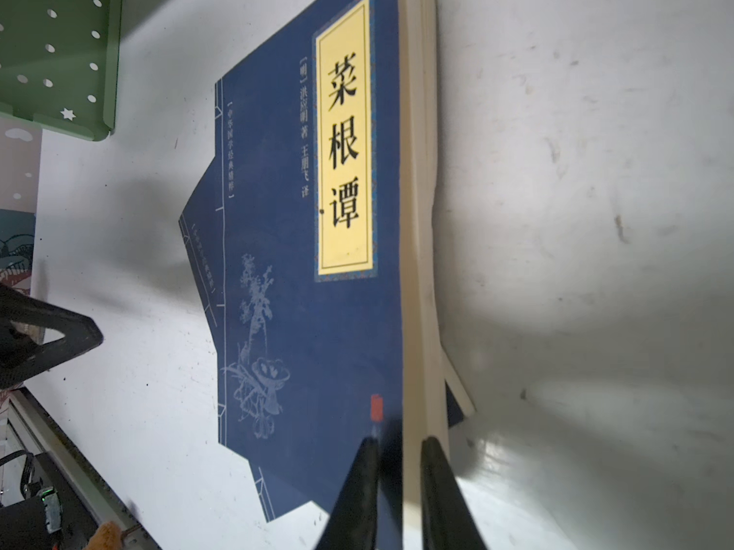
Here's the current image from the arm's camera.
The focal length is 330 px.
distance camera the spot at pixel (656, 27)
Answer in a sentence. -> Along the camera's viewing axis, the spot at pixel (656, 27) is 83 millimeters out.
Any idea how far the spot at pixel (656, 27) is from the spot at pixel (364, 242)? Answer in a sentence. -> The real-world distance between the spot at pixel (656, 27) and the spot at pixel (364, 242) is approximately 104 millimeters.
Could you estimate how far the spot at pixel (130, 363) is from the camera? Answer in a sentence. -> In this image, the depth of the spot at pixel (130, 363) is roughly 309 millimeters.
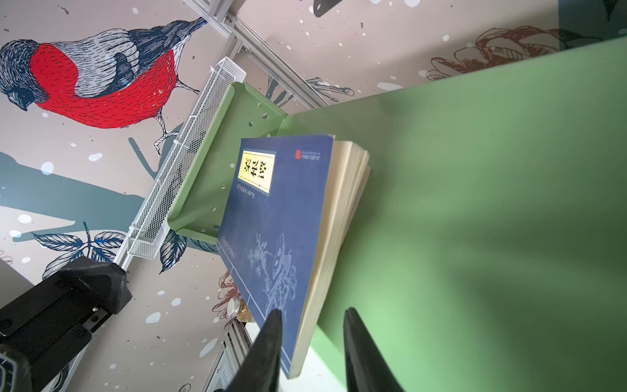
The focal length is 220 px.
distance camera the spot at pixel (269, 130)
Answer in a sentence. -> Along the camera's viewing axis, the spot at pixel (269, 130) is 324 millimeters out.
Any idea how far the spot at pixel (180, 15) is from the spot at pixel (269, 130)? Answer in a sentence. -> The real-world distance between the spot at pixel (180, 15) and the spot at pixel (269, 130) is approximately 432 millimeters.
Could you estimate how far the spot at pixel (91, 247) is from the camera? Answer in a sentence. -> In this image, the depth of the spot at pixel (91, 247) is roughly 508 millimeters.
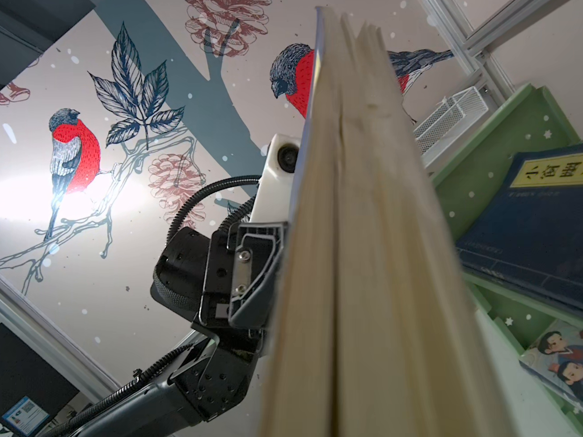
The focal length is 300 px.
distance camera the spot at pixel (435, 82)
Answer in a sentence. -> Along the camera's viewing axis, the spot at pixel (435, 82) is 635 millimeters out.
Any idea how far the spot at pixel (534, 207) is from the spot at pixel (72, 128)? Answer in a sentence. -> The real-world distance between the spot at pixel (534, 207) and the spot at pixel (72, 128) is approximately 772 millimeters.
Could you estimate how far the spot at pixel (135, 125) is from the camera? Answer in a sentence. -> In this image, the depth of the spot at pixel (135, 125) is roughly 652 millimeters.
